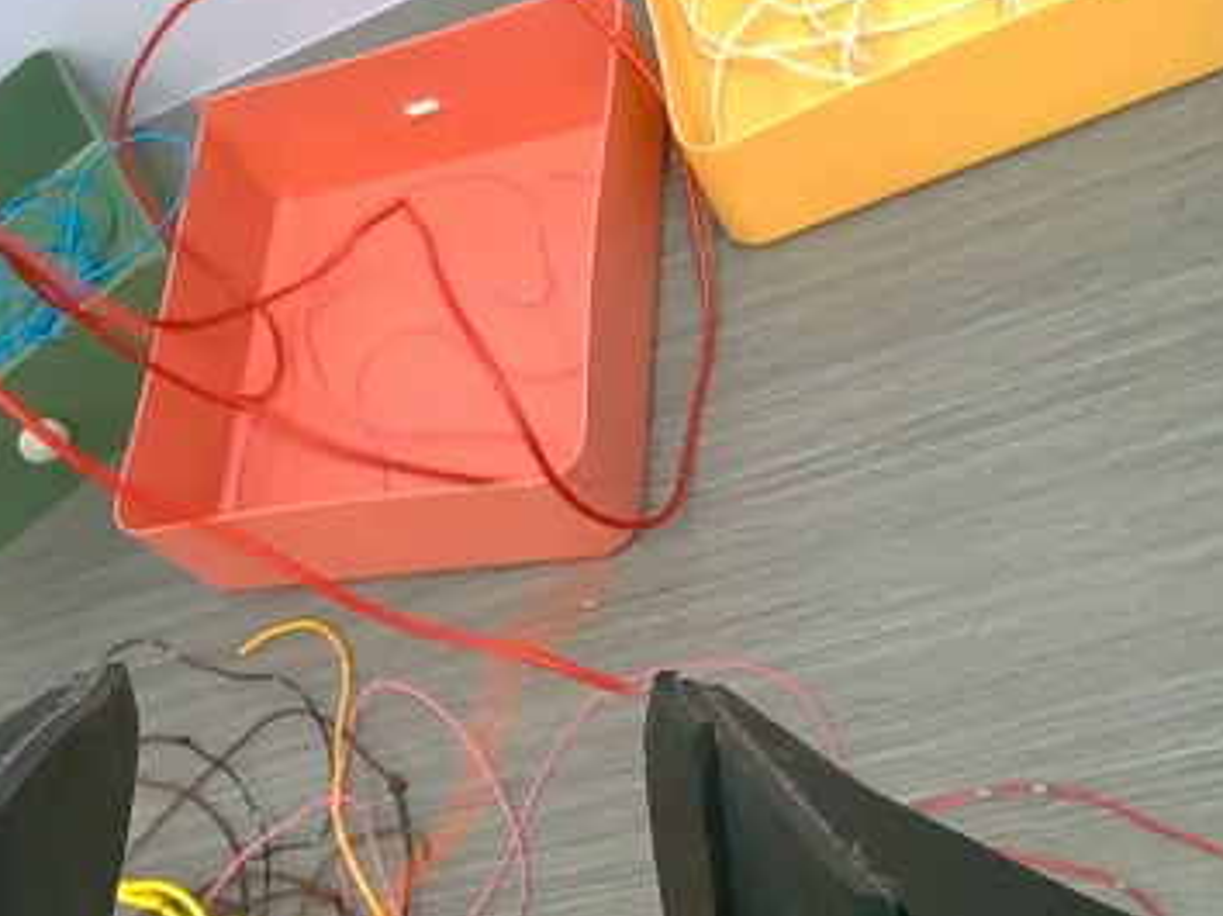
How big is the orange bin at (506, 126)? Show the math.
Real span ≈ 20.7 cm
Edge pixels: (377, 577), (406, 42)
Span in the image = √((406 − 377)² + (577 − 42)²) = 536 px
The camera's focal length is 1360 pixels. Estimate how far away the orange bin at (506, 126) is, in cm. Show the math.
Distance = focal length × real span / span in the image = 1360 × 20.7 / 536 = 52.5 cm
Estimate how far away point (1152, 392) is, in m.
0.393
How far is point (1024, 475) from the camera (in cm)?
40.1
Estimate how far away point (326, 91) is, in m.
0.538
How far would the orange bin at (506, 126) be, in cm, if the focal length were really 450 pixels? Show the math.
Distance = focal length × real span / span in the image = 450 × 20.7 / 536 = 17.4 cm
